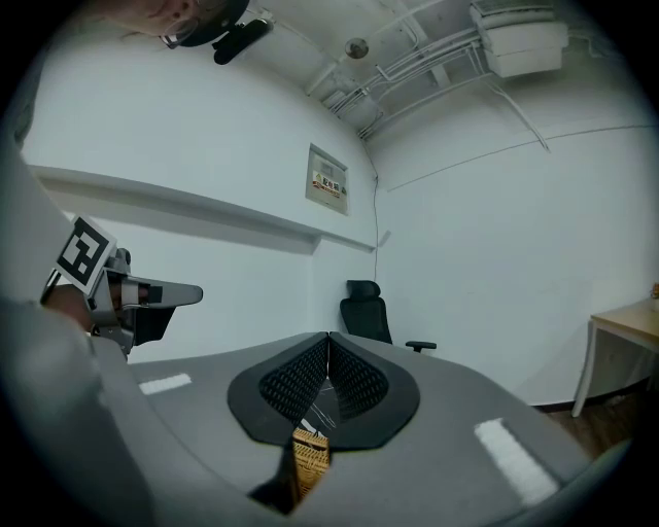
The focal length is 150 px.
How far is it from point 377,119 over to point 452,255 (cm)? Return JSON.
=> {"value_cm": 168.7}
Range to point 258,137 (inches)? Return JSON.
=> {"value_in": 30.4}
